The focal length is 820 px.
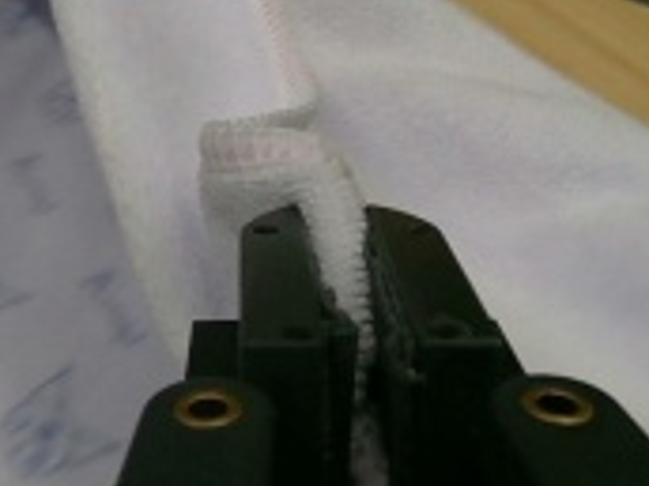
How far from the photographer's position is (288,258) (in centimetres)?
9.6

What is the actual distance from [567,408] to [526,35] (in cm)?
28.9

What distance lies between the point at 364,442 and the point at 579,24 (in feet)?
0.982

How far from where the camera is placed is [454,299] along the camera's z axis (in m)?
0.086

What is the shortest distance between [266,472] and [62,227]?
0.598 ft

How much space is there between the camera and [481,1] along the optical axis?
349 mm

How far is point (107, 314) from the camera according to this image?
215 millimetres

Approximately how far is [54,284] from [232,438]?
0.547 feet

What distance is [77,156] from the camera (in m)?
0.248

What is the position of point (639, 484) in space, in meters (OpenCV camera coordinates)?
(0.023, 0.018, 0.063)

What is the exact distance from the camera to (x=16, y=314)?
0.216 metres

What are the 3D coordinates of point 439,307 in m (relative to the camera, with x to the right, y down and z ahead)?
(0.011, 0.006, 0.084)

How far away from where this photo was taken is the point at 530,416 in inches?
2.81

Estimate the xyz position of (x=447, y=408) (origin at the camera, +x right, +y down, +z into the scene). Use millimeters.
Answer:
(11, 16, 79)

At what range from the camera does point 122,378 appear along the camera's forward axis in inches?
8.06

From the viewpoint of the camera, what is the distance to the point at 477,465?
7.9 cm
